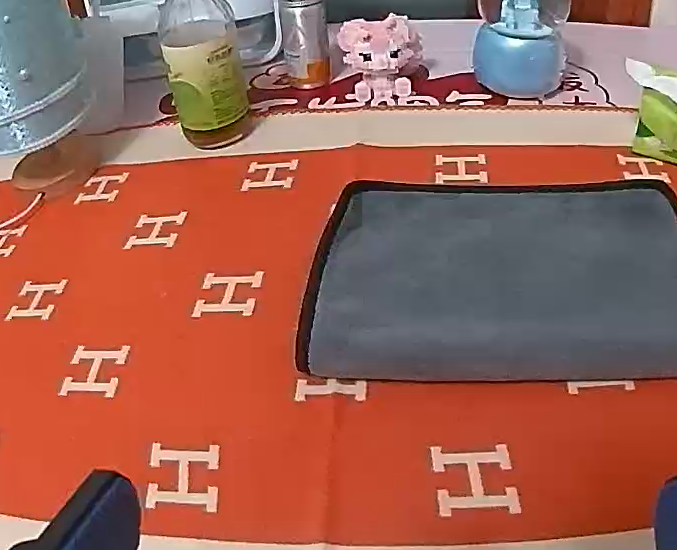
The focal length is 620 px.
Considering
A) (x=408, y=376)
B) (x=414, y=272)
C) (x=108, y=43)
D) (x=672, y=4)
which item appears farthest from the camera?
(x=672, y=4)

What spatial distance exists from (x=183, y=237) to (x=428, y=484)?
0.296m

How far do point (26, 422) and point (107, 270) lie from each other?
5.96 inches

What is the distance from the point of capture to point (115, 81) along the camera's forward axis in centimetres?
64.5

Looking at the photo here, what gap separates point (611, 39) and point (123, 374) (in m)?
0.725

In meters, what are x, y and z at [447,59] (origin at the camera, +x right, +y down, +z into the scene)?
(0.129, -0.263, 0.710)

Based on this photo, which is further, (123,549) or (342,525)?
(342,525)

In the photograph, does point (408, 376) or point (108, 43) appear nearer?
point (408, 376)

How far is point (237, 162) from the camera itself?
0.585 m

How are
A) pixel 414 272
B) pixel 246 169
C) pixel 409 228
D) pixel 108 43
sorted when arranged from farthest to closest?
pixel 108 43, pixel 246 169, pixel 409 228, pixel 414 272

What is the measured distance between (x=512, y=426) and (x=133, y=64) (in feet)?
2.118

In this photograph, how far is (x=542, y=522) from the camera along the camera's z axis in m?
0.308

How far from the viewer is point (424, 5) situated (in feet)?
2.831

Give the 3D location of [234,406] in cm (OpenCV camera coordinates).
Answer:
(-6.8, 8.4, 38.8)

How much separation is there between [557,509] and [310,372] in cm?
17.2

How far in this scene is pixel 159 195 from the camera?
1.842 feet

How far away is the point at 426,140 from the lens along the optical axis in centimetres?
58.1

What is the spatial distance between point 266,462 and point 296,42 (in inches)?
18.49

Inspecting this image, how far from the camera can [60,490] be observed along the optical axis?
0.353m

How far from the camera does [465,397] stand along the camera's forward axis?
1.225ft

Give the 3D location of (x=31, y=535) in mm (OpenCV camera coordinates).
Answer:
(-198, 160, 330)

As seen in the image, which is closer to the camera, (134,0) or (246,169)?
(246,169)

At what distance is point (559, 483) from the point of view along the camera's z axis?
1.062 ft
